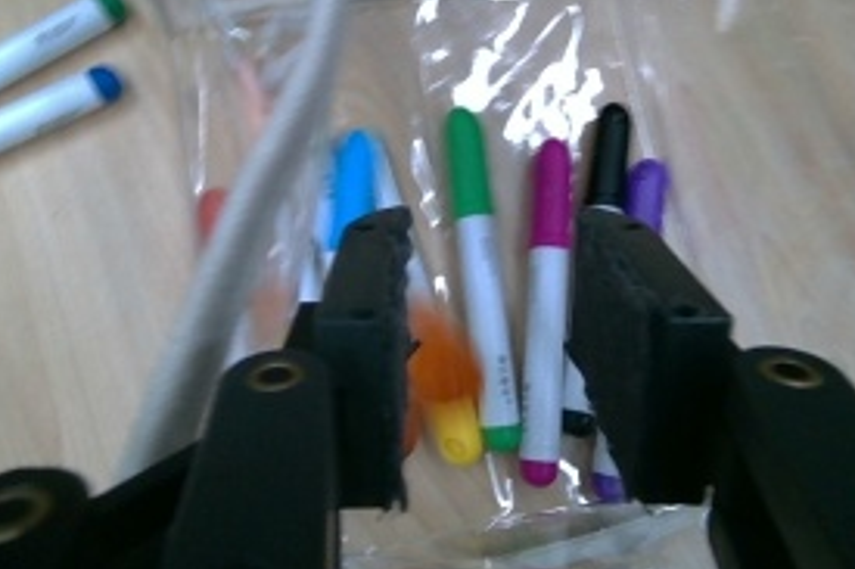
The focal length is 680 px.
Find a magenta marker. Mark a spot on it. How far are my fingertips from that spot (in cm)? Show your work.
Where the fingertips would meet: pixel (487, 254), depth ≈ 11.2 cm
Magenta marker: pixel (551, 172), depth ≈ 27.1 cm
Forward = object depth − fingertip depth = 27.1 − 11.2 = 15.9 cm
Right of the fingertips ≈ 3.8 cm
Down from the fingertips ≈ -2.3 cm
Distance = √(forward² + right² + down²) = √(15.9² + 3.8² + (-2.3)²) = 16.5 cm
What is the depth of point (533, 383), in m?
0.255
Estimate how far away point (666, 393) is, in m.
0.074
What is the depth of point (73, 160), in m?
0.268
